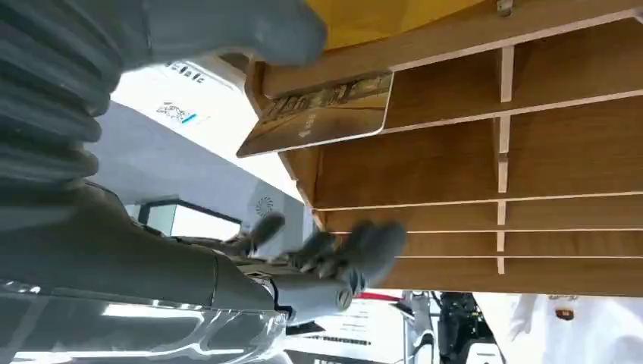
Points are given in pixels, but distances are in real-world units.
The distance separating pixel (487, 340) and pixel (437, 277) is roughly 1.855m.
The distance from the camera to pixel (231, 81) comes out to 0.205m.
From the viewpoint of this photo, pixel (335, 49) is 0.139m away.
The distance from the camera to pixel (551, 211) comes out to 0.171m.
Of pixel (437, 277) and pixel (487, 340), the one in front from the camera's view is pixel (437, 277).
